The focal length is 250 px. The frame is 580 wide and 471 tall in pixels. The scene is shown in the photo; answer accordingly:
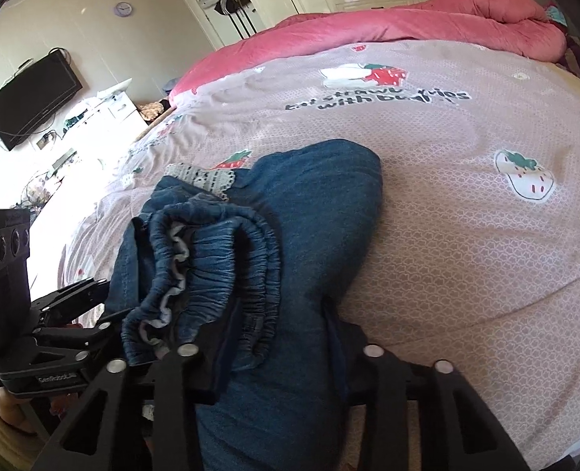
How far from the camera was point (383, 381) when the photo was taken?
6.0cm

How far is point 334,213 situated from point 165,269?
0.313ft

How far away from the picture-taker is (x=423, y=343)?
0.088 metres

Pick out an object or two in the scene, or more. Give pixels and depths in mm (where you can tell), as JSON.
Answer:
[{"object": "waistband", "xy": [211, 268], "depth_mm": 124}, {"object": "wall TV", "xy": [30, 97]}, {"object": "pants", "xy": [322, 228], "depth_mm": 124}]

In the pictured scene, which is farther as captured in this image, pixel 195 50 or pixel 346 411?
pixel 195 50

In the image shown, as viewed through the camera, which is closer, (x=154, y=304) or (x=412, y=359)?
(x=412, y=359)

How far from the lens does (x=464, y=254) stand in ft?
0.335

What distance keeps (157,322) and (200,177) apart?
0.407 ft

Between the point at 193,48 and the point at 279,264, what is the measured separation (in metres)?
3.421

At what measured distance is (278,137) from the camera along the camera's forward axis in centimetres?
27.4

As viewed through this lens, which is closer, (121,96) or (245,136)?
(245,136)

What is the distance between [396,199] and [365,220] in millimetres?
38

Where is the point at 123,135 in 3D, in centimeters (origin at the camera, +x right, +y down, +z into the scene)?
(-115.5, -72.1, 132.3)

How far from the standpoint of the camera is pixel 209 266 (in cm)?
12.5

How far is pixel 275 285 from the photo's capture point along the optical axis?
0.117m

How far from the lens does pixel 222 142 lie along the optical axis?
1.109 feet

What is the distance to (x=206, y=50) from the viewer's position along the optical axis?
2465 millimetres

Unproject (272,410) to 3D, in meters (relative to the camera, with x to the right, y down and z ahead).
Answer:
(-0.007, 0.074, 0.084)
